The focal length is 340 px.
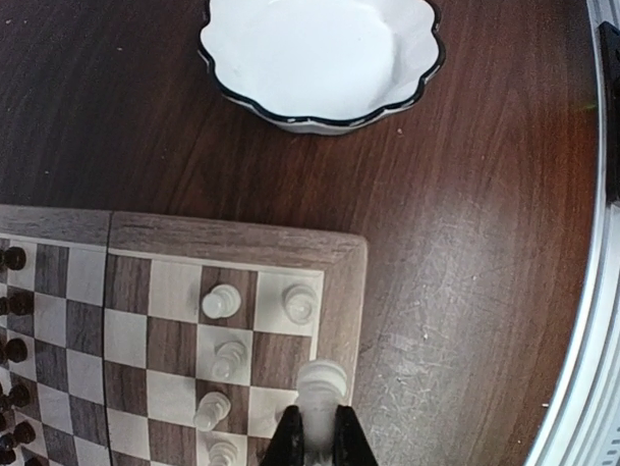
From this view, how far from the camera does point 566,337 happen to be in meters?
0.19

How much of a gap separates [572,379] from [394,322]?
15.9cm

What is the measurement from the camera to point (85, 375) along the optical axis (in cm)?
16.3

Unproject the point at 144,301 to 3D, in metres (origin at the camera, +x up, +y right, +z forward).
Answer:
(-0.036, -0.090, 0.168)

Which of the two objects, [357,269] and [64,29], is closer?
[357,269]

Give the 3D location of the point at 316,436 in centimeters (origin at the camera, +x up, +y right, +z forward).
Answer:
(-5.5, 0.1, 8.2)

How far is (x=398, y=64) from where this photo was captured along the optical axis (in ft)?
0.64

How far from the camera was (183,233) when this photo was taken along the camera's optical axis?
0.17m

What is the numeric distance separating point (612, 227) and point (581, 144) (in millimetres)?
71

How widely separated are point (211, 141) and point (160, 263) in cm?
8.2

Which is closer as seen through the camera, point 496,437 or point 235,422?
point 235,422

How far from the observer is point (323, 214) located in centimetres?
19.9

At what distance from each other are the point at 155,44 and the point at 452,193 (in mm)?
233

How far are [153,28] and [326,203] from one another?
18.9 centimetres

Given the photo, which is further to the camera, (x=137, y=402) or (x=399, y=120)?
(x=399, y=120)

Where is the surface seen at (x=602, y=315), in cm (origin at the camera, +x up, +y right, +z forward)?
(-6.2, 22.6, 19.3)

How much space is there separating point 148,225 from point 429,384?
19.0 centimetres

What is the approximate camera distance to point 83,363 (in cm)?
16.4

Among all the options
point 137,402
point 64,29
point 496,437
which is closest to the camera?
point 137,402

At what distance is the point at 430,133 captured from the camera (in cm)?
20.5

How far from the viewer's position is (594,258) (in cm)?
19.8

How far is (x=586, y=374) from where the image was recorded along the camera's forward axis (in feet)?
0.62

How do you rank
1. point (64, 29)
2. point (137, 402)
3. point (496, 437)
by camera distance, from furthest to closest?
1. point (64, 29)
2. point (496, 437)
3. point (137, 402)
